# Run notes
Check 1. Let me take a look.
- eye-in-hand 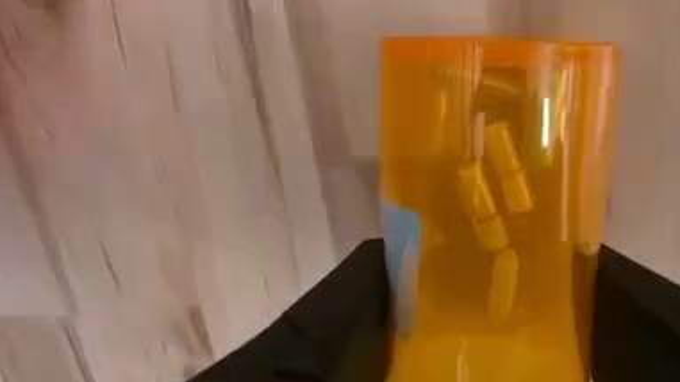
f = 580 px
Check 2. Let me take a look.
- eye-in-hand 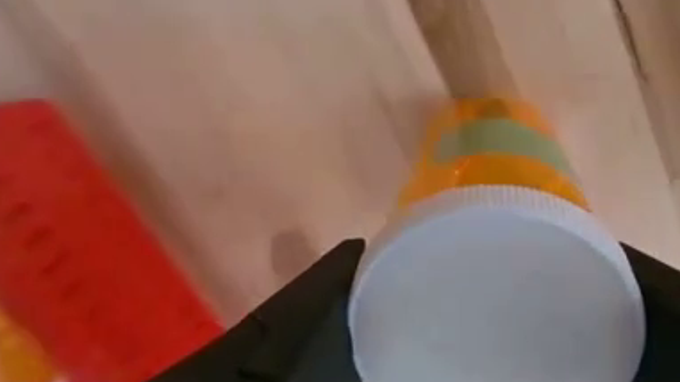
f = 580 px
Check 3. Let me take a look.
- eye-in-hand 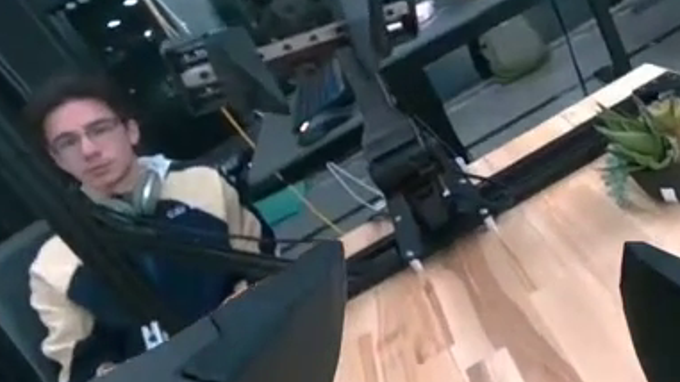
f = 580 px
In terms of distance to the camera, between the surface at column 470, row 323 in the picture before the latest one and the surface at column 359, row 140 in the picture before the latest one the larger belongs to the surface at column 359, row 140 in the picture before the latest one.
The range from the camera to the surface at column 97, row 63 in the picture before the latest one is 0.164 meters.
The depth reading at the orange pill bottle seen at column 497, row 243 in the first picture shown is 0.084 meters.
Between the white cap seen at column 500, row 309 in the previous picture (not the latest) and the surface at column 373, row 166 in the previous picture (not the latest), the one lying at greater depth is the surface at column 373, row 166 in the previous picture (not the latest).
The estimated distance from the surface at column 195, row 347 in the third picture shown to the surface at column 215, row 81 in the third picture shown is 0.370 meters.
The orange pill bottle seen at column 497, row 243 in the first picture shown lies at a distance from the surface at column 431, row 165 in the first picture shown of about 0.015 meters.
